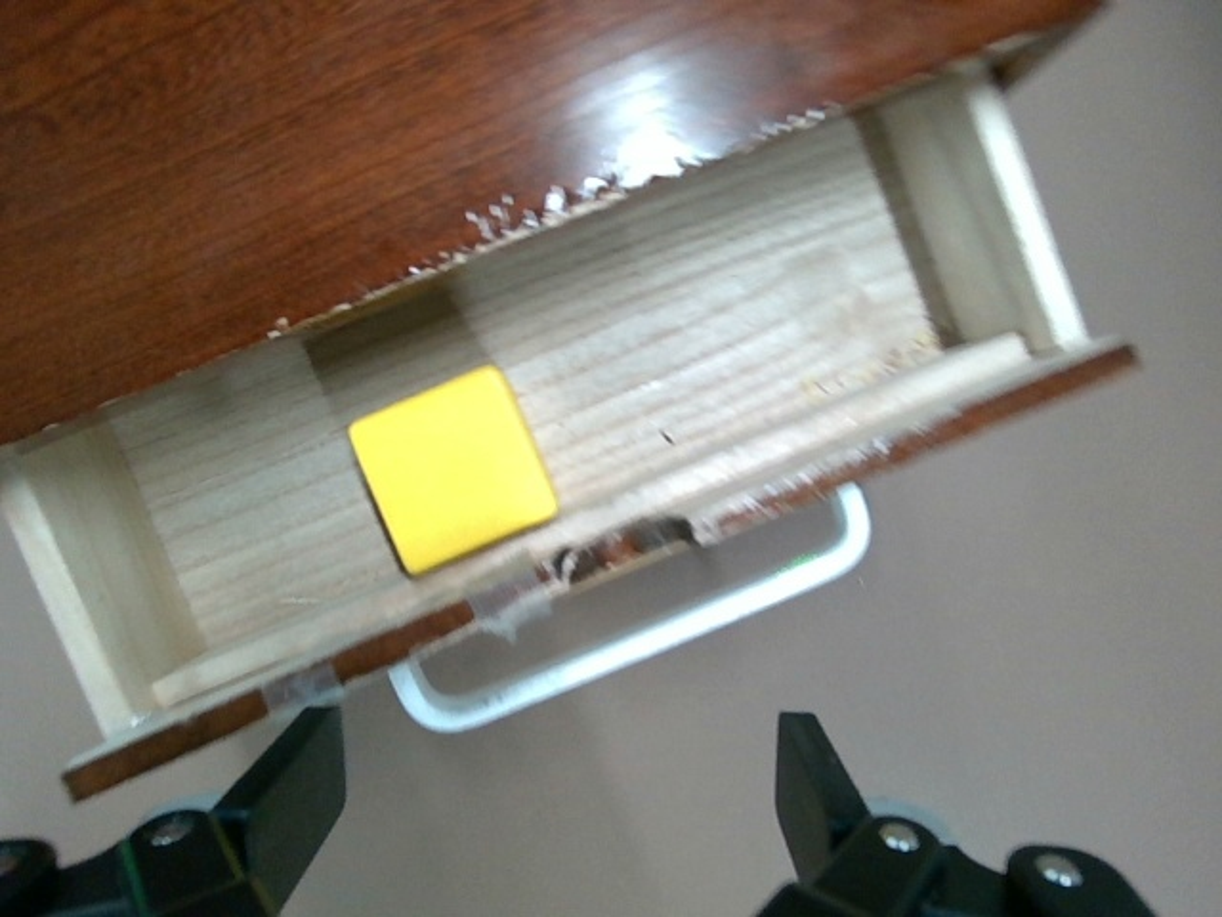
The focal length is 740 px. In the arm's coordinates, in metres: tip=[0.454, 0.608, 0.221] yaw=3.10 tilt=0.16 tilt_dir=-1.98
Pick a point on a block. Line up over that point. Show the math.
Block: at (453, 470)
Where the gripper would land: (567, 585)
Error right in the image ≈ -0.034 m
Error up in the image ≈ 0.059 m
Image right, in the arm's axes = (cos(yaw), sin(yaw)) = (cos(3.10), sin(3.10)) = (-0.999, 0.042)
Image up, in the arm's axes = (-sin(yaw), cos(yaw)) = (-0.042, -0.999)
Move = error right × image right + error up × image up = -0.034 × (-0.999, 0.042) + 0.059 × (-0.042, -0.999) = (0.031, -0.060) m
Target = tip + move = (0.454, 0.608) + (0.031, -0.060) = (0.485, 0.548) m
Distance to move = √(0.031² + (-0.060)²) = 0.068 m
Lined up before the move (within 0.02 m)? 0.068 ≥ 0.02, so no
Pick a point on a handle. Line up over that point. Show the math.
Handle: at (652, 633)
Where the gripper would land: (567, 585)
Error right in the image ≈ 0.034 m
Error up in the image ≈ -0.008 m
Image right, in the arm's axes = (cos(yaw), sin(yaw)) = (cos(3.10), sin(3.10)) = (-0.999, 0.042)
Image up, in the arm's axes = (-sin(yaw), cos(yaw)) = (-0.042, -0.999)
Move = error right × image right + error up × image up = 0.034 × (-0.999, 0.042) + (-0.008) × (-0.042, -0.999) = (-0.034, 0.009) m
Target = tip + move = (0.454, 0.608) + (-0.034, 0.009) = (0.420, 0.617) m
Distance to move = √((-0.034)² + 0.009²) = 0.035 m
Lined up before the move (within 0.02 m)? 0.035 ≥ 0.02, so no
